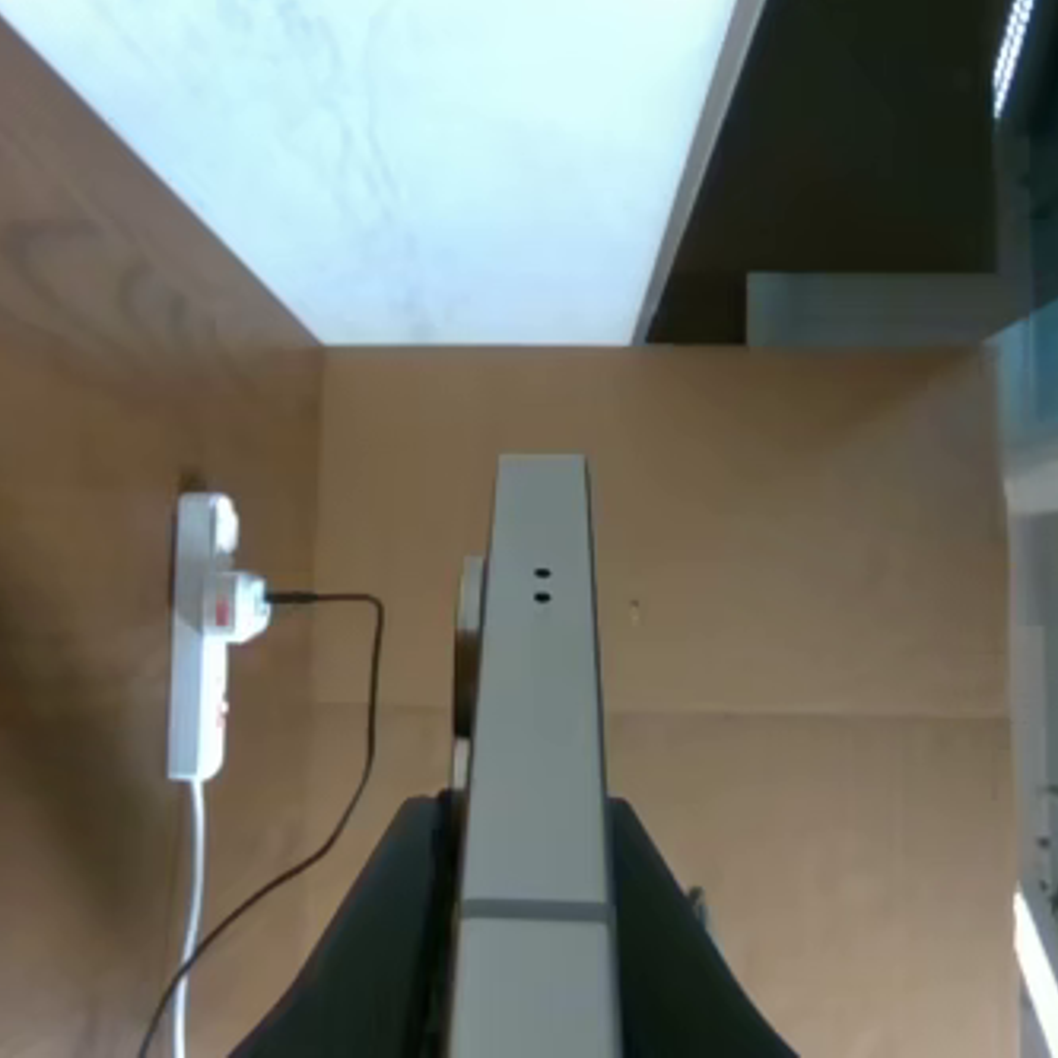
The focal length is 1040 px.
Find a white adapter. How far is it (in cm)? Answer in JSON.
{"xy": [220, 595], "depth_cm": 73.3}
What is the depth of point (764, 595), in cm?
114.7
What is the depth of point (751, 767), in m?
1.133
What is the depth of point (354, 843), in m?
1.156
